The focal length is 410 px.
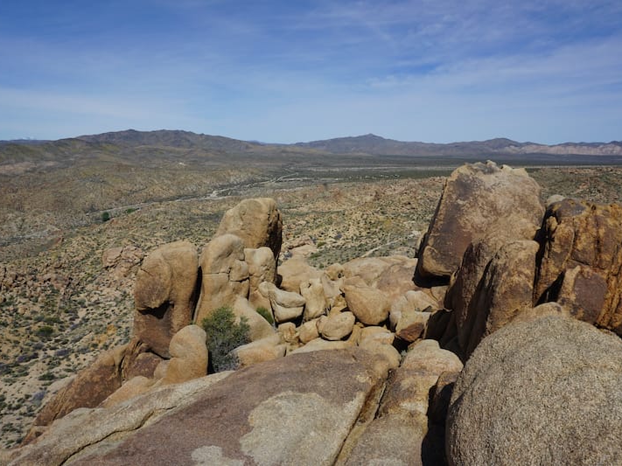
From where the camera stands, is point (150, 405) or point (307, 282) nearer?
point (150, 405)

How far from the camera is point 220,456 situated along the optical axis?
820 cm

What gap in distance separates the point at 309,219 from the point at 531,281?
50190 millimetres

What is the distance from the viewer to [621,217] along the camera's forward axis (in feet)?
36.0

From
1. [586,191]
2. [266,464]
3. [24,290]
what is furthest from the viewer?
[586,191]

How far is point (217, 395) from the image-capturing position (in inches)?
405

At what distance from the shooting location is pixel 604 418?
570 centimetres

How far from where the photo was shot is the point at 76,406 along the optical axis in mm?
16547

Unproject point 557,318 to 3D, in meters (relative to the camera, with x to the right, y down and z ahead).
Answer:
(5.20, 1.81, 8.66)

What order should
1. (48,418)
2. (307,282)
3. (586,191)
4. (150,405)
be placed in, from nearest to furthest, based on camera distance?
(150,405)
(48,418)
(307,282)
(586,191)

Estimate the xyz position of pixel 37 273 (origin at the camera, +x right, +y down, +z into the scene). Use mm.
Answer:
(-28571, 4213, 42754)

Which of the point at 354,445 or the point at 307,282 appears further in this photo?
the point at 307,282

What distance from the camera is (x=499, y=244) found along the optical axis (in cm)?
1239

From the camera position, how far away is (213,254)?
65.8ft

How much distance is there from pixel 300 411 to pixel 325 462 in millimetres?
1216

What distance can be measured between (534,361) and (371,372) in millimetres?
4494

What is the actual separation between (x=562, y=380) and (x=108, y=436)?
31.5 ft

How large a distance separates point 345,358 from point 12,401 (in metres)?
20.9

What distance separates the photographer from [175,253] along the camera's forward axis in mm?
19011

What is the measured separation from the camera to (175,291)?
19.1 metres

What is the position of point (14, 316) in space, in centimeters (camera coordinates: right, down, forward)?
(-2411, 684, 3330)

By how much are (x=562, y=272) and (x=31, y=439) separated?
16958 millimetres

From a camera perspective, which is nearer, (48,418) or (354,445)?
(354,445)
